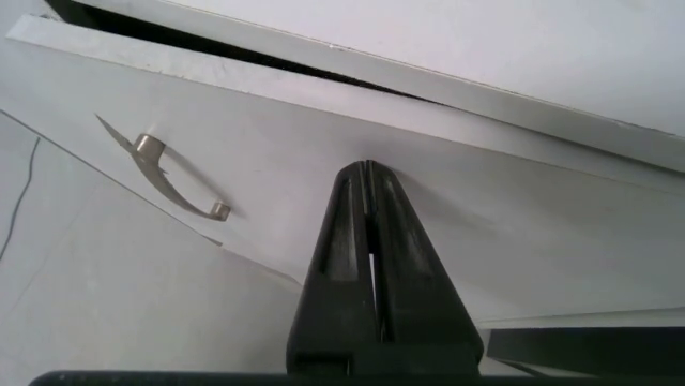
> Depth reading at pixel (137,285)?
I'd estimate 92 centimetres.
> Depth reading at pixel (248,305)?
I'd estimate 88 centimetres.
> Depth reading at pixel (196,317)?
I'd estimate 90 centimetres.
> Depth reading at pixel (252,342)?
I'd estimate 87 centimetres.
> Depth reading at pixel (65,210)?
I'd estimate 103 centimetres.
> Depth reading at pixel (151,240)?
I'd estimate 96 centimetres.
> What depth does the camera see pixel (86,189) at?
Roughly 105 centimetres.
